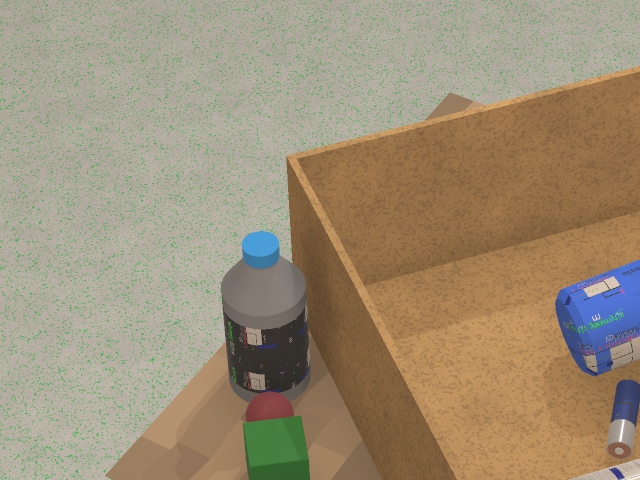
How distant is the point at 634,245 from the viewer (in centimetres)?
181.8

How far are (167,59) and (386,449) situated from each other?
1.711 m

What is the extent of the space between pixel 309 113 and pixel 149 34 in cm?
33.5

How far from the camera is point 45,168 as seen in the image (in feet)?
9.938

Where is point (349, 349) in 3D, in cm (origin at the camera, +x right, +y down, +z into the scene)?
(2.4, 8.8, 162.5)

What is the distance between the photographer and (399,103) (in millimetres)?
3114

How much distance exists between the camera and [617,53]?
318.7cm

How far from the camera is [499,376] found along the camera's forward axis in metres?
1.706

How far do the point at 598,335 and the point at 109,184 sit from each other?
1471 millimetres

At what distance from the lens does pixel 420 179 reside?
1.729 metres

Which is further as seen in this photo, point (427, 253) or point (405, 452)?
point (427, 253)

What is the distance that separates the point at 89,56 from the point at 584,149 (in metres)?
1.587

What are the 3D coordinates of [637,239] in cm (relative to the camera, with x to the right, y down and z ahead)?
(28.7, 0.0, 182.3)

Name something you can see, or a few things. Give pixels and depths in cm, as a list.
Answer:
- bottle (266, 321): 162.5 cm
- block (276, 449): 159.6 cm

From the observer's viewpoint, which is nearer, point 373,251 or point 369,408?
point 369,408

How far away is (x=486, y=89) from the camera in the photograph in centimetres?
313.2

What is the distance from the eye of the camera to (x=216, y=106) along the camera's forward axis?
3123 mm

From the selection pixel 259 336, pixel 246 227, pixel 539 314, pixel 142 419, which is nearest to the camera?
pixel 259 336
